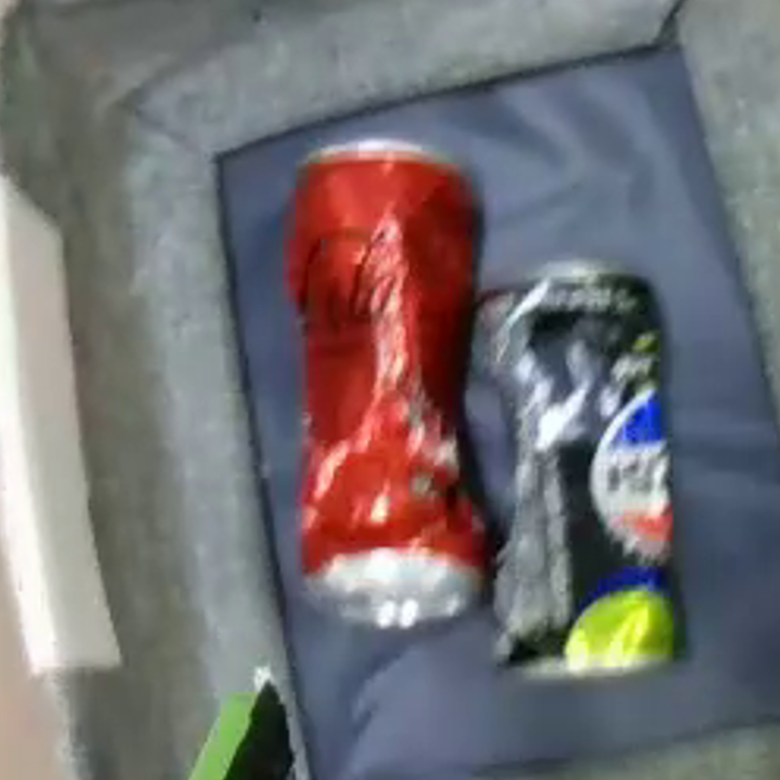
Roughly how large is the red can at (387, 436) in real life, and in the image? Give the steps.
Actual span: about 13.2 cm
Edges: (377, 142), (394, 623)
Span in the image = sqrt((394 - 377)^2 + (623 - 142)^2) = 481 px
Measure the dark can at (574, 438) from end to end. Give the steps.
Actual span: about 10.7 cm
Edges: (565, 265), (587, 670)
Span in the image = sqrt((587 - 565)^2 + (670 - 265)^2) = 406 px
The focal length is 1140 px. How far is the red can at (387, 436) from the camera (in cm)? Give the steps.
Distance from the camera = focal length * actual span / span in the image = 1140 * 13.2 / 481 = 31.3 cm
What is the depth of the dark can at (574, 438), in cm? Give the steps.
Distance from the camera = focal length * actual span / span in the image = 1140 * 10.7 / 406 = 30.0 cm
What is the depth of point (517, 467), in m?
0.300
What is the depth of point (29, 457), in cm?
25.7
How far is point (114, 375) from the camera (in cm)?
31.2
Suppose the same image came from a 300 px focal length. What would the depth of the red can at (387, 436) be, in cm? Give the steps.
Distance from the camera = focal length * actual span / span in the image = 300 * 13.2 / 481 = 8.2 cm
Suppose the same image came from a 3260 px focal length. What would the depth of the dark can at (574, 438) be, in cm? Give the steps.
Distance from the camera = focal length * actual span / span in the image = 3260 * 10.7 / 406 = 85.9 cm
